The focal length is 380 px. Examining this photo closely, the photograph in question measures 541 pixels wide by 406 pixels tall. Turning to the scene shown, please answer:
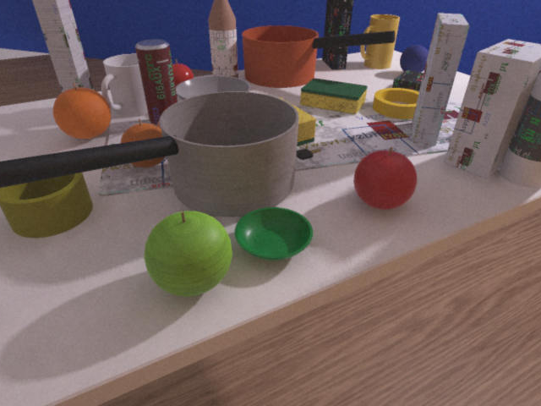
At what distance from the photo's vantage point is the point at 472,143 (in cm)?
52.4

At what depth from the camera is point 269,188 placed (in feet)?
1.485

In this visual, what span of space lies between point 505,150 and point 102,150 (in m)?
0.517

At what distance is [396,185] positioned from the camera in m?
0.432

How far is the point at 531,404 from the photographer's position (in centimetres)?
111.7

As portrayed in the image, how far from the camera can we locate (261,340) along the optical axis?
4.232 ft

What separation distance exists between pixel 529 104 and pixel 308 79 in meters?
0.475

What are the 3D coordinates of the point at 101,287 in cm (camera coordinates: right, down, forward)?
(-16.6, 8.2, 37.3)

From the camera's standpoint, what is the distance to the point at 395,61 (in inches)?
39.82

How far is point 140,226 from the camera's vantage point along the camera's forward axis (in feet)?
1.472

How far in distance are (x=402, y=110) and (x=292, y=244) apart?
0.404 m

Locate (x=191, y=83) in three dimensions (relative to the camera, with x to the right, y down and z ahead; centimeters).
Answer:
(-16.1, -24.4, 77.7)

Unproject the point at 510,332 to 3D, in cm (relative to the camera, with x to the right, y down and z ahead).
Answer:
(83.3, 45.0, 131.6)

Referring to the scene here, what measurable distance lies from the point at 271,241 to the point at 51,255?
237 mm

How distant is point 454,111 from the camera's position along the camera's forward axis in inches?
28.65

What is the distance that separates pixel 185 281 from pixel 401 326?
1203 mm

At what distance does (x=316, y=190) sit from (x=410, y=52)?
0.556 meters

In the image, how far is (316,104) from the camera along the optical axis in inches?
28.86
